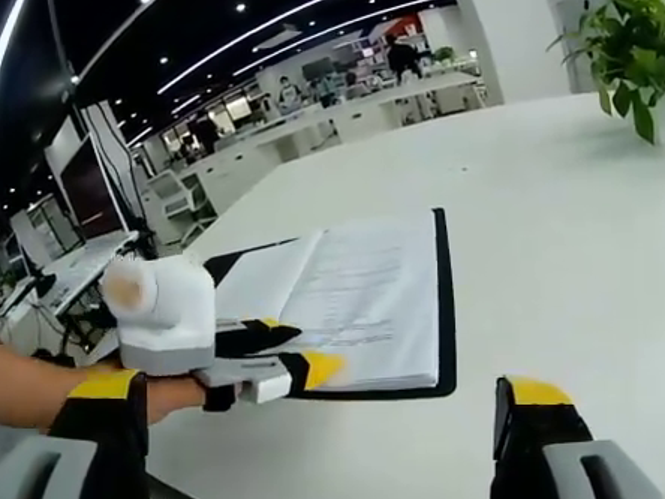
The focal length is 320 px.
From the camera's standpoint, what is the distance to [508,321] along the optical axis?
251mm

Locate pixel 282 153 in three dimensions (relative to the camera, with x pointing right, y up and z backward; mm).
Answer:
(-513, 993, -3140)

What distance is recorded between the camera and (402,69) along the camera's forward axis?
149.60 inches

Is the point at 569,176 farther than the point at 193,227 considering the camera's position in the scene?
No

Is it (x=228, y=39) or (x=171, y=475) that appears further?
(x=228, y=39)

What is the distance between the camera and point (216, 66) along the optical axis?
4985 millimetres

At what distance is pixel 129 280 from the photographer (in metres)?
0.151

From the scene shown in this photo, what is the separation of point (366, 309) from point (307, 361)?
3.87 inches

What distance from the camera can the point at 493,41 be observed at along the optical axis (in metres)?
1.968

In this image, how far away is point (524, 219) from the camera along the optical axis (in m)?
0.364

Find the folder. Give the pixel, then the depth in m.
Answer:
(348, 288), 0.368 m

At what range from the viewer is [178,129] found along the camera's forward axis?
4900mm

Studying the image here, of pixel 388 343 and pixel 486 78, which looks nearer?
pixel 388 343

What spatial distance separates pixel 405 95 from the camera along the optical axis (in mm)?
2237

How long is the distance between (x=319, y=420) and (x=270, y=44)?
6860mm

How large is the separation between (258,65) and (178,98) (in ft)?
5.537

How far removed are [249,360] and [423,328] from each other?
0.152 metres

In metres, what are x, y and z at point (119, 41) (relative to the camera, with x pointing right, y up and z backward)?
(-2.638, 2.618, -2.631)
